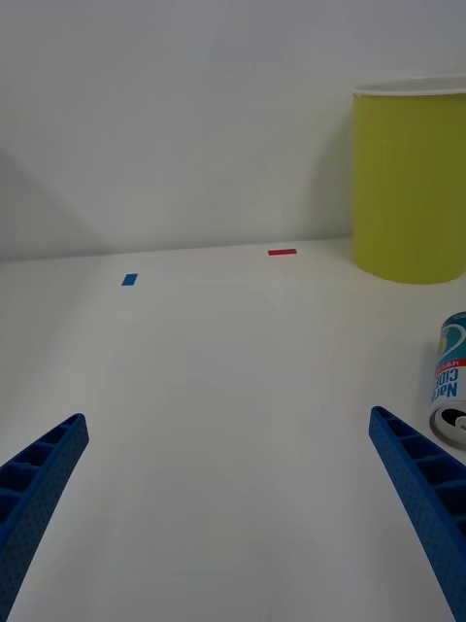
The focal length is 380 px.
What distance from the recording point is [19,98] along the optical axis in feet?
1.774

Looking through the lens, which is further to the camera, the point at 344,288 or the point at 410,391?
the point at 344,288

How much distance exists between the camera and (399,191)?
1.470 ft

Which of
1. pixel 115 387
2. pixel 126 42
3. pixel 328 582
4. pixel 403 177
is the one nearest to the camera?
pixel 328 582

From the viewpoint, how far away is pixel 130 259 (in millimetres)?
656

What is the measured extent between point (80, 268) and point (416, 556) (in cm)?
59.7

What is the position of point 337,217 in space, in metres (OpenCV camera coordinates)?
(0.178, -0.161, 0.640)

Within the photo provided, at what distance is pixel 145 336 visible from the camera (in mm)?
460

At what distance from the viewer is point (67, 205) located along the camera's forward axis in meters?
0.634

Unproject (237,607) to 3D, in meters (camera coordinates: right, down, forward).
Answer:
(0.003, 0.172, 0.221)

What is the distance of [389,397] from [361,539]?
0.136 meters

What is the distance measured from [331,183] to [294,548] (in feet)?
1.721

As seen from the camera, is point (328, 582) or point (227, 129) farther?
point (227, 129)

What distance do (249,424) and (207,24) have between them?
499 mm

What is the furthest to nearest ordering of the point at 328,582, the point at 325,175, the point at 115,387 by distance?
1. the point at 325,175
2. the point at 115,387
3. the point at 328,582

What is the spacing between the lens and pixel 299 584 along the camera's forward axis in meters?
0.228

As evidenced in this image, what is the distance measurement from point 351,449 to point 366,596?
102 millimetres

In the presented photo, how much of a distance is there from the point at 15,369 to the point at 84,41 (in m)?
0.434

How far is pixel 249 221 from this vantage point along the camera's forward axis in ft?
2.119

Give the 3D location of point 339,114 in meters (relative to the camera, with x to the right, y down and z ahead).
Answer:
(0.156, -0.289, 0.550)

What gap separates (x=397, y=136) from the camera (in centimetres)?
41.2

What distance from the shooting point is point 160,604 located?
22.6cm

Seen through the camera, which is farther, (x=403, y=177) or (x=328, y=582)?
(x=403, y=177)
